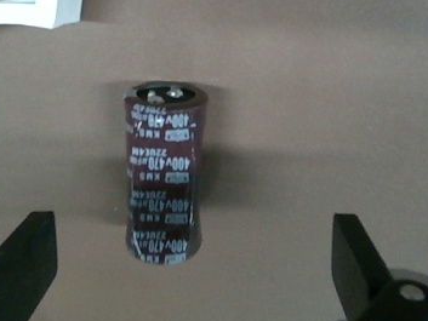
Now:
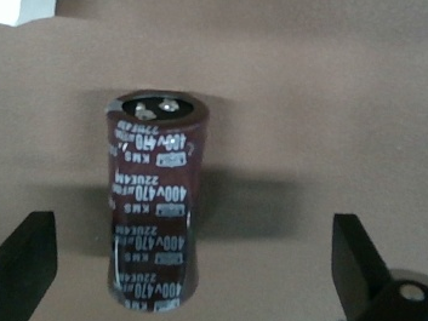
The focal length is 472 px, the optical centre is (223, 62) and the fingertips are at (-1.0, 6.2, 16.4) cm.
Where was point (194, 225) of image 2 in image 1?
[197, 190]
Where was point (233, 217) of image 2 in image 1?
[231, 187]
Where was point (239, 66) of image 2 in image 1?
[233, 60]
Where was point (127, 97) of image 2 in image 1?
[141, 87]
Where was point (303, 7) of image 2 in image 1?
[285, 10]
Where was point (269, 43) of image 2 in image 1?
[258, 40]
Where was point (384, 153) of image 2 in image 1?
[358, 133]
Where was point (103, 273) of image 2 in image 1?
[122, 230]
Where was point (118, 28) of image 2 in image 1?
[132, 30]
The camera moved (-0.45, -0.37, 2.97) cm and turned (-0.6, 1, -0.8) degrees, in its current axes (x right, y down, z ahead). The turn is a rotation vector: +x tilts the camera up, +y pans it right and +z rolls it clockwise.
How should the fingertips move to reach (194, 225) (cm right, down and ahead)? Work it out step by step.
Same point in image 1: (197, 190)
Lens distortion: small
Corrected for the turn = (197, 190) rotated by (0.6, -1, 0.8) degrees = (187, 184)
Shift in y = 184 - 225 = -41 px
Pixels from centre = 184 - 62 = 122 px
Depth = (focal length · move down - pixels from centre · move ahead) / shift = (472 · (-0.37) - 122 · 2.97) / (-41) = (-174.64 - 362.34) / (-41) = -536.98 / (-41) = 13.1 cm
Right of the camera = (x - centre x) · depth / focal length = (194 - 223) · 13.1 / 472 = -0.8 cm
Down from the camera = (y - centre y) · depth / focal length = (225 - 62) · 13.1 / 472 = 4.5 cm
Offset = (right, down, depth) - fingertips = (-0.8, 4.5, 13.1) - (-1.0, 6.2, 16.4) = (0.2, -1.7, -3.3) cm
Is that point where the fingertips would close? no
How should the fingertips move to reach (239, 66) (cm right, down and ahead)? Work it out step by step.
Same point in image 1: (233, 60)
Lens distortion: small
Corrected for the turn = (233, 60) rotated by (0.6, -1, 0.8) degrees = (225, 55)
Shift in x = 225 - 239 = -14 px
Pixels from centre = 225 - 223 = 2 px
Depth = (focal length · move right - pixels from centre · move ahead) / shift = (472 · (-0.45) - 2 · 2.97) / (-14) = (-212.4 - 5.94) / (-14) = -218.34 / (-14) = 15.6 cm
Right of the camera = (x - centre x) · depth / focal length = (239 - 223) · 15.6 / 472 = 0.5 cm
Down from the camera = (y - centre y) · depth / focal length = (66 - 62) · 15.6 / 472 = 0.1 cm
Offset = (right, down, depth) - fingertips = (0.5, 0.1, 15.6) - (-1.0, 6.2, 16.4) = (1.5, -6.1, -0.8) cm
Is that point where the fingertips would close? no
